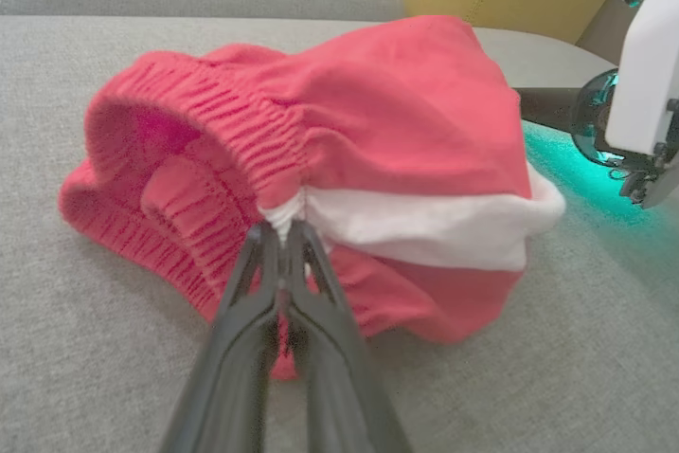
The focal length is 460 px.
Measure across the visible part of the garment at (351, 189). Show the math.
Physical size ≈ 14.6 cm
Opposite edges: (74, 226), (530, 166)
Apparent size = sqrt((530 - 74)^2 + (226 - 166)^2) = 460 px
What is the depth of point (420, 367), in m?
0.159
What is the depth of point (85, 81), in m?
0.234
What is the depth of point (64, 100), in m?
0.218
